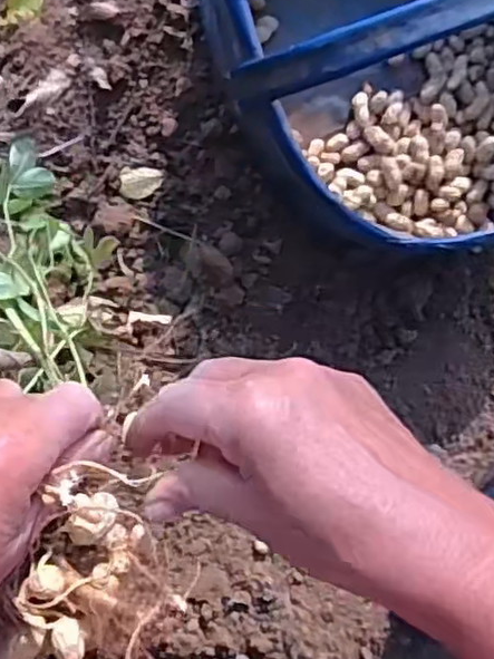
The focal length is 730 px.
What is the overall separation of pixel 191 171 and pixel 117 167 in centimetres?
6.6

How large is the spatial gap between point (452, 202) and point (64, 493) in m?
0.482

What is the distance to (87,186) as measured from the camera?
2.080 feet

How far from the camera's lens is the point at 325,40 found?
459 mm

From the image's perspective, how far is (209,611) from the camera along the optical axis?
668 mm

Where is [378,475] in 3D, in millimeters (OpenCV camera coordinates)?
(44, 48, 249)

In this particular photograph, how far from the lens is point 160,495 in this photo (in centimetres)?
29.2

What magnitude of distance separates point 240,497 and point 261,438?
0.031 metres

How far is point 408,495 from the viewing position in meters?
0.247

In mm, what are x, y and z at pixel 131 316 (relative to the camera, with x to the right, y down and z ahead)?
(-70, -8, 433)

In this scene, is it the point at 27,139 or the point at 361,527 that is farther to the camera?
the point at 27,139

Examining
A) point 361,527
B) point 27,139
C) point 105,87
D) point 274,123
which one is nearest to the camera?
point 361,527

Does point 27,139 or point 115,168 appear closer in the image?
point 27,139

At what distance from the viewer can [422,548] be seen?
237 mm

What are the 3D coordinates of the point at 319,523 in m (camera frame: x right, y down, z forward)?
(0.023, 0.063, 0.244)

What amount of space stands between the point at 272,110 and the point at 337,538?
1.154 feet

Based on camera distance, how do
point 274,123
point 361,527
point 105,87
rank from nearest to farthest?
1. point 361,527
2. point 274,123
3. point 105,87

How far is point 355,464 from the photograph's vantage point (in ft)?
0.816

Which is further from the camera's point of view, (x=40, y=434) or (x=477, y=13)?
(x=477, y=13)

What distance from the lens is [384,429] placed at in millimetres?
266

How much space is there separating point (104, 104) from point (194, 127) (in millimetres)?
82

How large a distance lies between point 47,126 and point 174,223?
138 mm

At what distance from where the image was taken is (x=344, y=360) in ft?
2.249
